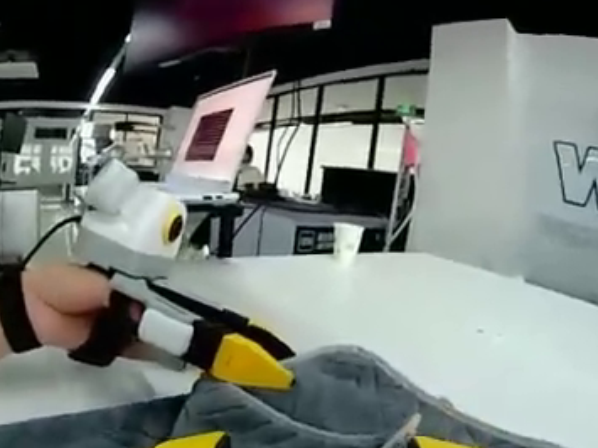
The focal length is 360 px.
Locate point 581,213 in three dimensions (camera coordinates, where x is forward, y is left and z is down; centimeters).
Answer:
(197.8, -201.9, -16.9)

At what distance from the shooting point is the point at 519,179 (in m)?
2.180

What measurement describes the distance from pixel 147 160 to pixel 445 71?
4.260 metres

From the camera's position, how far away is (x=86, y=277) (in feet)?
0.660

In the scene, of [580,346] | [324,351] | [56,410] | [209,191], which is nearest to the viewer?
[56,410]

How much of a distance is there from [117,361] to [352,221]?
231.4 cm

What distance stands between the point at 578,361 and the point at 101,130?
646.7 centimetres

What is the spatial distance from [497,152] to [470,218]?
0.542 meters

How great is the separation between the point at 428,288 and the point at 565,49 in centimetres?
274.6

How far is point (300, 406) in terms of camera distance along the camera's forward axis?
8.47 inches

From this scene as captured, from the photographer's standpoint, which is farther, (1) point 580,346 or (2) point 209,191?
(2) point 209,191

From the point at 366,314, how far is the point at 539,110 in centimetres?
266.0

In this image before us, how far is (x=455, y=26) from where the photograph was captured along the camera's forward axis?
2.492 metres

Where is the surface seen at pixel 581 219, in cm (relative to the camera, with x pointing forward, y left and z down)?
(197.7, -201.9, -12.0)

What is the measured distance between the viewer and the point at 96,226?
0.210 m

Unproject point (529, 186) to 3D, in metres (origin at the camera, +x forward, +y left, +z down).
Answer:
(2.284, -1.724, -0.349)

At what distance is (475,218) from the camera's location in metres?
2.398

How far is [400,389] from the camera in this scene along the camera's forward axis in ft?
0.760

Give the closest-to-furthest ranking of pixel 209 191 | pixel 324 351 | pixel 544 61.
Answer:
1. pixel 324 351
2. pixel 209 191
3. pixel 544 61

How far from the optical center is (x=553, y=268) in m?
1.989

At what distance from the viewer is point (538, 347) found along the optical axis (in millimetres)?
392

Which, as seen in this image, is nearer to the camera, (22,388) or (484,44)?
(22,388)
